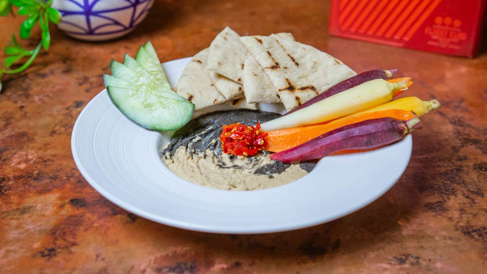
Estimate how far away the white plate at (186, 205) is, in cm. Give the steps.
Endpoints: (70, 139), (392, 186)
True size ≈ 21.5 cm
Apparent size = √((392 - 70)² + (186 - 139)²) = 325 px
Focal length ≈ 710 px
Distance from the camera = focal length · true size / apparent size = 710 · 21.5 / 325 = 47.0 cm
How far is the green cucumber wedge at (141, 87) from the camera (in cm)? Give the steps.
Endpoints: (105, 86), (188, 101)
True size ≈ 6.7 cm
Apparent size = √((188 - 105)² + (101 - 86)²) = 84 px
Distance from the camera = focal length · true size / apparent size = 710 · 6.7 / 84 = 56.6 cm
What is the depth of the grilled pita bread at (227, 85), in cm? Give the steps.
Endpoints: (209, 76), (243, 92)
True size ≈ 3.0 cm
Apparent size = √((243 - 209)² + (92 - 76)²) = 38 px
Distance from the camera = focal length · true size / apparent size = 710 · 3.0 / 38 = 56.1 cm
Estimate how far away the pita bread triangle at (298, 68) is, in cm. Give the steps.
Endpoints: (243, 36), (291, 109)
True size ≈ 7.1 cm
Apparent size = √((291 - 243)² + (109 - 36)²) = 87 px
Distance from the camera = focal length · true size / apparent size = 710 · 7.1 / 87 = 57.9 cm
